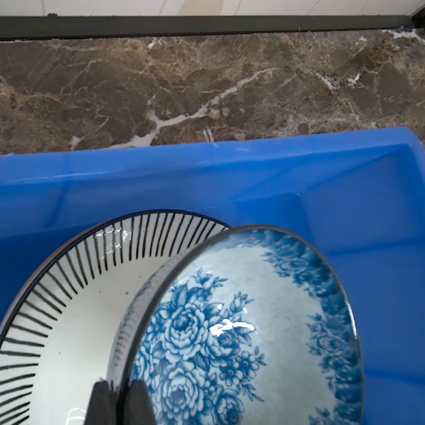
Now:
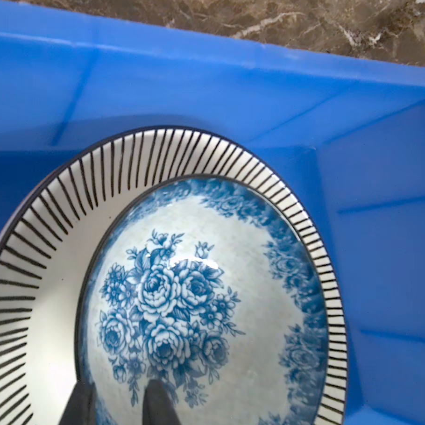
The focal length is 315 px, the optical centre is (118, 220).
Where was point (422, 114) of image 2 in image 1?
[390, 165]
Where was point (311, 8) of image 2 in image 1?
[286, 62]
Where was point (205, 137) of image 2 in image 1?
[178, 216]
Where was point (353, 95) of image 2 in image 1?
[315, 161]
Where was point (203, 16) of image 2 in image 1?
[182, 87]
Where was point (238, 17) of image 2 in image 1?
[215, 82]
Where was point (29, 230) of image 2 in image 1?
[25, 319]
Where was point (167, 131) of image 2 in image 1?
[143, 216]
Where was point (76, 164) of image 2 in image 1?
[63, 257]
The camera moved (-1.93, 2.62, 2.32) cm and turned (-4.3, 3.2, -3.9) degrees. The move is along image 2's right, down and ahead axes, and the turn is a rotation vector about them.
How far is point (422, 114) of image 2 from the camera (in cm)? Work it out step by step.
Same point in image 1: (390, 165)
Lens distortion: small, but non-square pixels can throw off triangulation
Depth by eye ~ 21.6 cm
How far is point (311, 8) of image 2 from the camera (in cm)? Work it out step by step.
Same point in image 1: (286, 62)
Lens distortion: small, but non-square pixels can throw off triangulation
Depth by eye ~ 32.0 cm
